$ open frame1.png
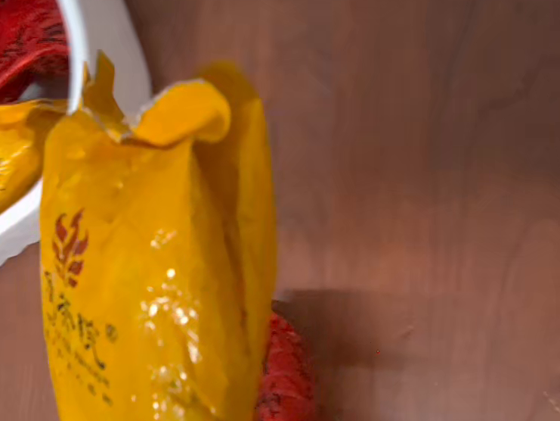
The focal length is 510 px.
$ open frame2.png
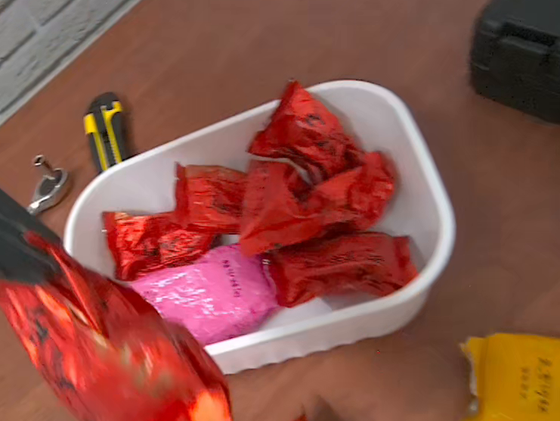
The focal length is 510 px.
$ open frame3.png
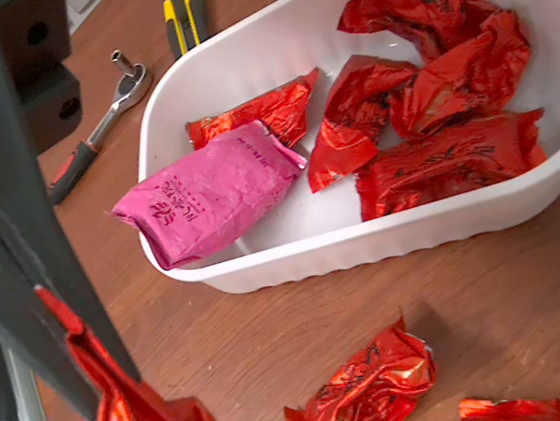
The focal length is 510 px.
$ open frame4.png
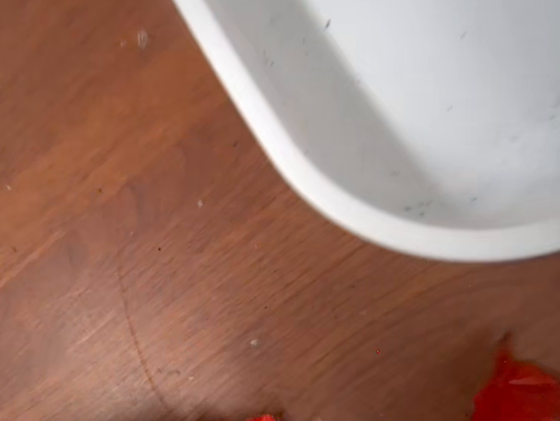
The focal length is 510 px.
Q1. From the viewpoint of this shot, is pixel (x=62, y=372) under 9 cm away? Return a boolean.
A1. false

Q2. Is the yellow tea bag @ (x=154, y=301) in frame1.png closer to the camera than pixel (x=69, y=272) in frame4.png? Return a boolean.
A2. true

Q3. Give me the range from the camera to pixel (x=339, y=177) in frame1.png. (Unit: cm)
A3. approx. 20.3 cm

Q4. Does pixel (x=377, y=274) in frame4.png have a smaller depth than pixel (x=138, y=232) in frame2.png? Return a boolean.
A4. true

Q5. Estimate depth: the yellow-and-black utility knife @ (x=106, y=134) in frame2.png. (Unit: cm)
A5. approx. 48.8 cm

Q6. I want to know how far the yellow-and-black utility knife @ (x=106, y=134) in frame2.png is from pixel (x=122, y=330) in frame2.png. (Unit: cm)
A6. approx. 38.7 cm

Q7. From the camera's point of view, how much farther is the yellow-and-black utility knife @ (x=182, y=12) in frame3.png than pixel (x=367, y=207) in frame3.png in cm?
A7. approx. 22.6 cm

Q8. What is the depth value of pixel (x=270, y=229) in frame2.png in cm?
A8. approx. 32.7 cm

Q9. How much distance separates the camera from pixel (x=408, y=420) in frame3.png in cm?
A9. approx. 29.7 cm

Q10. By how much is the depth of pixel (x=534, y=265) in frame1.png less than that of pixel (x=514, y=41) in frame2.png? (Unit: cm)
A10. 17.9 cm

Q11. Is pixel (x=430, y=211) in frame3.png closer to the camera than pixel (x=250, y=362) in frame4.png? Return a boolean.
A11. false

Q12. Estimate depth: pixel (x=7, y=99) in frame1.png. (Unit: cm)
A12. approx. 20.9 cm

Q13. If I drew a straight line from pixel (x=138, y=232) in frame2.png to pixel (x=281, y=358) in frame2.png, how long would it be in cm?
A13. approx. 14.2 cm

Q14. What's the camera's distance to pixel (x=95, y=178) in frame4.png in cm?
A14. approx. 18.3 cm

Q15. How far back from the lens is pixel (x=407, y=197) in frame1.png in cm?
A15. approx. 19.5 cm

